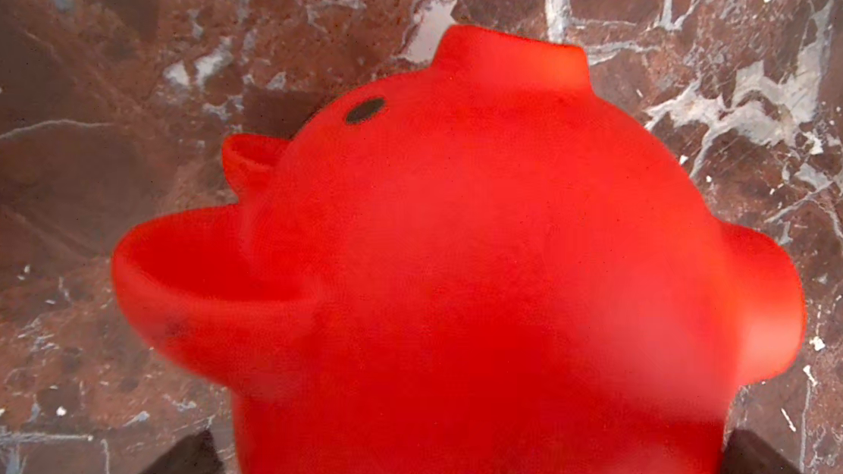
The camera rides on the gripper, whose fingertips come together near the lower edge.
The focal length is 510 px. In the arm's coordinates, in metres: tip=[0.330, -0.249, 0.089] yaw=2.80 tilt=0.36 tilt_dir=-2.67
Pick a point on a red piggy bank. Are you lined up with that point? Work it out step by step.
Red piggy bank: at (471, 303)
Spot straight below the gripper: (465, 459)
Gap right in the picture ≈ -0.004 m
Gap up in the picture ≈ 0.037 m
Picture right, in the arm's axes = (cos(yaw), sin(yaw)) = (cos(2.80), sin(2.80)) = (-0.942, 0.335)
Picture up, in the arm's axes = (-sin(yaw), cos(yaw)) = (-0.335, -0.942)
Move = gap right × picture right + gap up × picture up = -0.004 × (-0.942, 0.335) + 0.037 × (-0.335, -0.942) = (-0.009, -0.036) m
Goal = tip + move = (0.330, -0.249) + (-0.009, -0.036) = (0.321, -0.285) m
Distance to move = √((-0.009)² + (-0.036)²) = 0.037 m
Lined up (within 0.02 m)? 0.037 ≥ 0.02, so no
